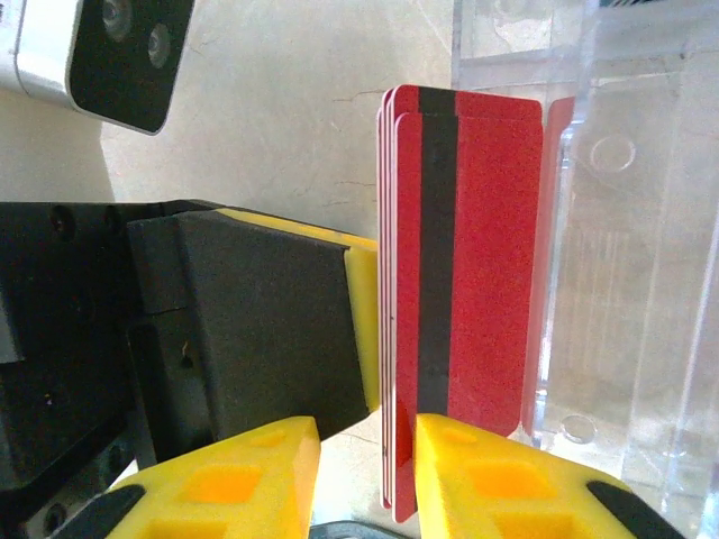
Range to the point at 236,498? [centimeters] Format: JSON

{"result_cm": 7}

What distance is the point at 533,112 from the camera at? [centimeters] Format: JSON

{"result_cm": 9}

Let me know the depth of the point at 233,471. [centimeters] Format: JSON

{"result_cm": 7}

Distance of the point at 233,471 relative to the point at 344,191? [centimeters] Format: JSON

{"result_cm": 9}

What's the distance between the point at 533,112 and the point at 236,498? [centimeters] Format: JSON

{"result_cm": 9}

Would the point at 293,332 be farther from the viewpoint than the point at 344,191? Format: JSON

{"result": false}

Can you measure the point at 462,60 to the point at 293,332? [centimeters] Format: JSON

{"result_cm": 8}

